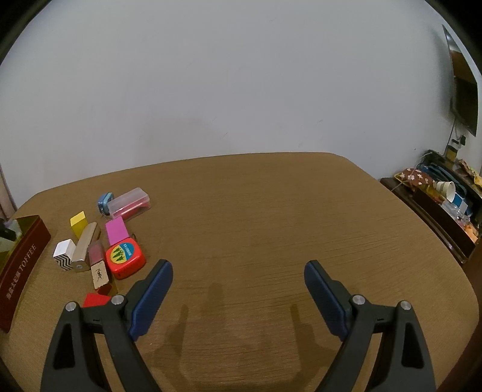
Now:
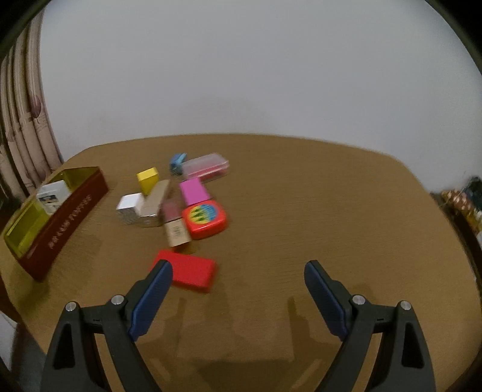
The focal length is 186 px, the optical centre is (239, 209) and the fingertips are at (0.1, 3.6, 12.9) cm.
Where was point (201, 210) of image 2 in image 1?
[120, 249]
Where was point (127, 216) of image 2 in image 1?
[63, 262]
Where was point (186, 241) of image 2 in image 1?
[105, 283]
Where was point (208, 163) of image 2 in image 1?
[130, 200]
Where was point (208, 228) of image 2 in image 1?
[125, 267]
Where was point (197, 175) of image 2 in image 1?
[120, 213]
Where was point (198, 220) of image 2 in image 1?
[117, 260]
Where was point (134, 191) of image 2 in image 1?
[66, 238]
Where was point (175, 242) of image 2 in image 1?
[97, 285]
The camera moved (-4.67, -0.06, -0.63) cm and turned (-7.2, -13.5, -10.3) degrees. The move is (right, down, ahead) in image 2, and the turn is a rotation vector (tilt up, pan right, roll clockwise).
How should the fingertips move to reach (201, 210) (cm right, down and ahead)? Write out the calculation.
In image 1: (120, 249)
Lens distortion: too large to triangulate
Depth by eye ≈ 19.9 cm
Right of the camera = (x - centre x) × depth / focal length = (201 - 239) × 19.9 / 186 = -4.1 cm
Down from the camera = (y - centre y) × depth / focal length = (210 - 209) × 19.9 / 186 = 0.1 cm
Offset = (right, down, depth) - fingertips = (-4.1, 0.1, 19.9) - (0.1, 3.6, 12.9) = (-4.2, -3.5, 7.0) cm
Between the fingers? no
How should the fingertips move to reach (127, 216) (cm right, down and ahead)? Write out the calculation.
In image 1: (63, 262)
Lens distortion: too large to triangulate
Depth by eye ≈ 21.1 cm
Right of the camera ≈ -14.6 cm
Down from the camera ≈ 0.9 cm
Offset = (right, down, depth) - fingertips = (-14.6, 0.9, 21.1) - (0.1, 3.6, 12.9) = (-14.7, -2.7, 8.2) cm
Between the fingers? no
